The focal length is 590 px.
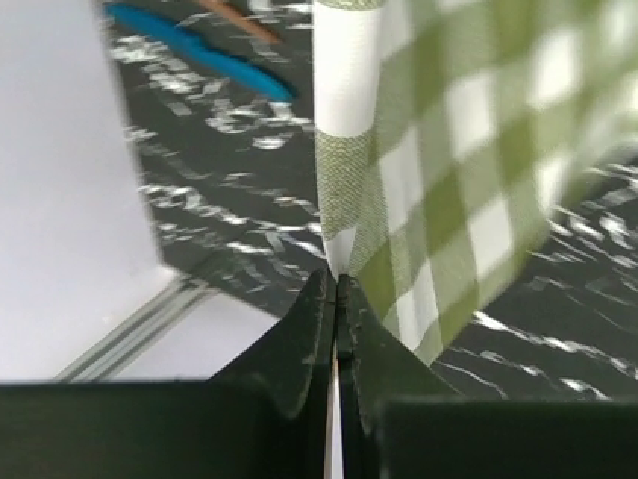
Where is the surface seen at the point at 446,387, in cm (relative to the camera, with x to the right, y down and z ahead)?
(1.7, 1.9, 7.8)

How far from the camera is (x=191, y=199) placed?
0.619 m

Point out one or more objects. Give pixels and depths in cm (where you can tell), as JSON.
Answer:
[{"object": "cloth", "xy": [541, 41]}, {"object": "blue utensil", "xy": [200, 52], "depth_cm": 49.5}]

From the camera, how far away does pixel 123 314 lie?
0.702 meters

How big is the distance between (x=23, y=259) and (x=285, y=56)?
12.77 inches

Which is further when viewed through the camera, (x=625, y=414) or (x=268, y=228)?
(x=268, y=228)

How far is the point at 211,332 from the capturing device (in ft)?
2.345

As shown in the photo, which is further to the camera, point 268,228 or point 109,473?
point 268,228

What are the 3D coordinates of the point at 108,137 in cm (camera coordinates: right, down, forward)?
(-21.5, -10.5, 60.9)

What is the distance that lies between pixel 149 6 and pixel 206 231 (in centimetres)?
23.3

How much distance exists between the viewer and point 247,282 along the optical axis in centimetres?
64.1

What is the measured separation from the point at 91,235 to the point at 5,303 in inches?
4.14

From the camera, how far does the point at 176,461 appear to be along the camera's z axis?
0.131 feet

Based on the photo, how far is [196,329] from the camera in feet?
2.355

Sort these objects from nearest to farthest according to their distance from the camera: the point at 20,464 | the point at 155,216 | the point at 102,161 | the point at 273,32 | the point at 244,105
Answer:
the point at 20,464 → the point at 273,32 → the point at 244,105 → the point at 102,161 → the point at 155,216

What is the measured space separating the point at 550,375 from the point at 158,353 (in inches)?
17.05

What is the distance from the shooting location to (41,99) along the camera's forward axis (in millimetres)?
535

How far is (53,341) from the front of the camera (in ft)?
2.066
